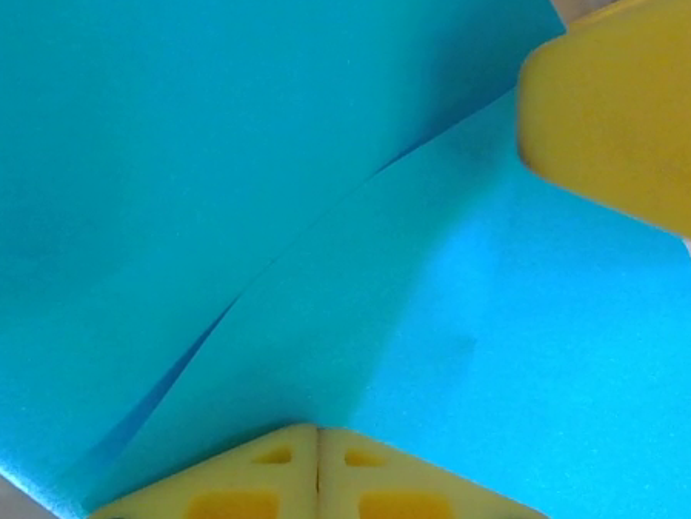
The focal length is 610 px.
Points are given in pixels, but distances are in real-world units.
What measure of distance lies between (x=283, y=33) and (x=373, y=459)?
5.7 cm

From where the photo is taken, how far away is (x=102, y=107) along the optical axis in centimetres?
6.5

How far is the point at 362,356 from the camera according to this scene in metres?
0.095

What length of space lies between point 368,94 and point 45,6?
43mm

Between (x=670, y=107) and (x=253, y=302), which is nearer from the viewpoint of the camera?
(x=670, y=107)

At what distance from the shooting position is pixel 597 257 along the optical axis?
109mm

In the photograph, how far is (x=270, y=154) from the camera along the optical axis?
3.09 inches

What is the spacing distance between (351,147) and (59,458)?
0.180 ft

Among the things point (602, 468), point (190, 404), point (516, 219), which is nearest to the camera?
point (190, 404)

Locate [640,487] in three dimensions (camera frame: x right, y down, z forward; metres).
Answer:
(0.061, 0.047, 0.129)

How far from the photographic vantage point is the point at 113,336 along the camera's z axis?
72 millimetres

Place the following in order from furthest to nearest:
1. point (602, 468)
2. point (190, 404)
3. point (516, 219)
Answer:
point (602, 468)
point (516, 219)
point (190, 404)

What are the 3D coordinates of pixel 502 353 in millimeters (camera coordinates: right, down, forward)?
(27, 16, 108)

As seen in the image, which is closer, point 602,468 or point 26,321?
point 26,321

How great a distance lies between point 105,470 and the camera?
0.247 ft

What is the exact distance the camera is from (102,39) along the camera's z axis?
0.063 metres

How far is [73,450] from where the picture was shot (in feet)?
0.237

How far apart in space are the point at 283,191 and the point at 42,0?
1.42 inches

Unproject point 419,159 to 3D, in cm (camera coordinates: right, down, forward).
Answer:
(1.1, -1.5, 9.2)

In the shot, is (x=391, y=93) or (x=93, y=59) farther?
(x=391, y=93)

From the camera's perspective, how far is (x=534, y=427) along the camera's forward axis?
0.378 ft
